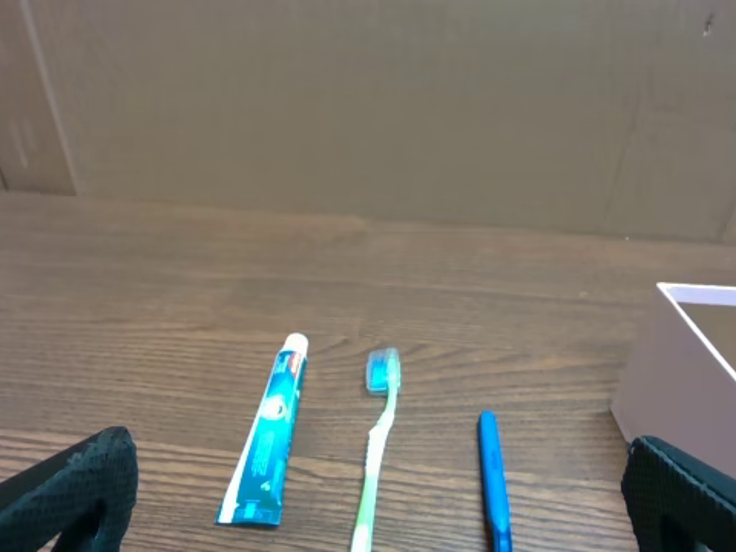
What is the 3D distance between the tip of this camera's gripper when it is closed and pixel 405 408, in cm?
25.3

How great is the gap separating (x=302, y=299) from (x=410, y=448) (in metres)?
0.190

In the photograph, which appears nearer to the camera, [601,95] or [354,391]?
[354,391]

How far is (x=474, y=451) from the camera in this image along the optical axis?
1.014 ft

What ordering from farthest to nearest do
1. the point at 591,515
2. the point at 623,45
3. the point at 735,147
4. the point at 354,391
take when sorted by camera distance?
the point at 735,147 > the point at 623,45 > the point at 354,391 > the point at 591,515

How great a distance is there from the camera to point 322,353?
0.390 m

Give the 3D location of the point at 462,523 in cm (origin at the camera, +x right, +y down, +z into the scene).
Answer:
(5.1, 13.4, 26.6)

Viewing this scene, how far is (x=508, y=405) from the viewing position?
13.57 inches

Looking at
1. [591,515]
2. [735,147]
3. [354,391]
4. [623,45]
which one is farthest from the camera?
[735,147]

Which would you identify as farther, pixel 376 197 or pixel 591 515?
pixel 376 197

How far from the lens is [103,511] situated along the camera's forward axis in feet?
0.282

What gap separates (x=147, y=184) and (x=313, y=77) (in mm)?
253

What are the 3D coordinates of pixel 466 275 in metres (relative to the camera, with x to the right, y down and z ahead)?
(0.101, -0.001, 0.506)

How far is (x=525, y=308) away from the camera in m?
0.454

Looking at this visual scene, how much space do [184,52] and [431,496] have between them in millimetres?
508

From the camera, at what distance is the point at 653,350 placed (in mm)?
292

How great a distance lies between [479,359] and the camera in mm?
388

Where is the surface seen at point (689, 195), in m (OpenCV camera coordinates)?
(0.378, -0.095, 0.569)

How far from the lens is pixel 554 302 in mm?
464

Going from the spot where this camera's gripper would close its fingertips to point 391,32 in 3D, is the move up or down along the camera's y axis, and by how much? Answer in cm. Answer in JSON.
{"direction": "up", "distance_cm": 28.5}

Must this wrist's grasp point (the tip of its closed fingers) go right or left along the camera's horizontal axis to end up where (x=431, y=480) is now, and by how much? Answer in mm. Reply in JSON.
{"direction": "right", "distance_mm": 35}

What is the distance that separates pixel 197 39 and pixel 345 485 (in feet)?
1.571

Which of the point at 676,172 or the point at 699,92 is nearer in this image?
the point at 699,92

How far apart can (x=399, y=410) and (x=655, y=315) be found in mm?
173

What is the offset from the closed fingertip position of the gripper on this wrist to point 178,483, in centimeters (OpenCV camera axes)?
(-11.0, 8.4, 18.9)

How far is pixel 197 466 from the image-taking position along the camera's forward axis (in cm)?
29.4

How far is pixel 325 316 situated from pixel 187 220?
26.4 centimetres
